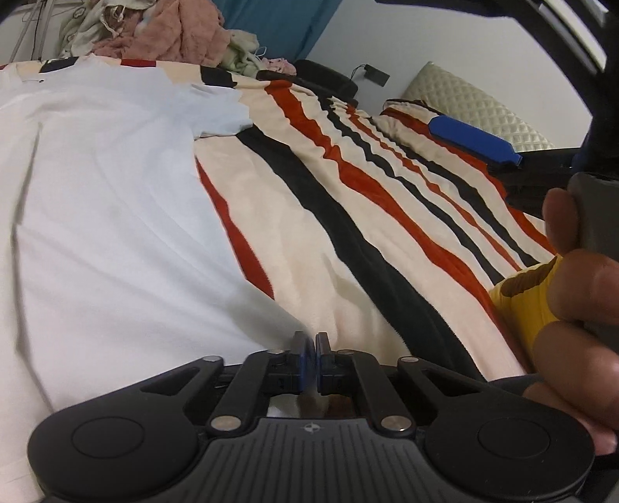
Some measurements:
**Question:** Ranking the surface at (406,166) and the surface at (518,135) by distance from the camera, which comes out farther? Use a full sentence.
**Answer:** For the surface at (406,166) versus the surface at (518,135), the deeper object is the surface at (518,135).

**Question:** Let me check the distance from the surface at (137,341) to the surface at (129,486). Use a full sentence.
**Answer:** The distance of the surface at (137,341) from the surface at (129,486) is about 12.9cm.

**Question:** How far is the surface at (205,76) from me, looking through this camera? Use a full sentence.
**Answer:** Seen from the camera, the surface at (205,76) lies at a depth of 57.4cm.

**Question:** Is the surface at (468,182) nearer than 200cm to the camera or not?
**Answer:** Yes

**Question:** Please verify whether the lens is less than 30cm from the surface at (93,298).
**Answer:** Yes

